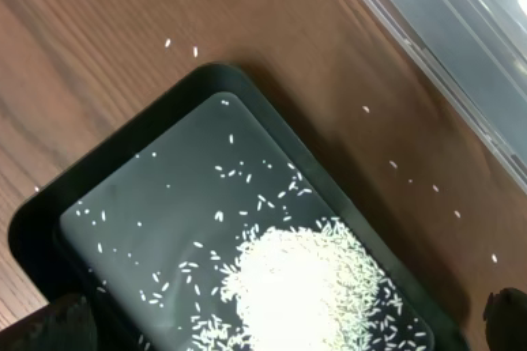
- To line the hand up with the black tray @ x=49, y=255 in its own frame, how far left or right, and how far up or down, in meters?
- Move 0.165 meters left and 0.123 meters down.
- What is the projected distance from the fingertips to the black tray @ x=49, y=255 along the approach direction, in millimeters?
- Roughly 174 millimeters ahead of the tips.
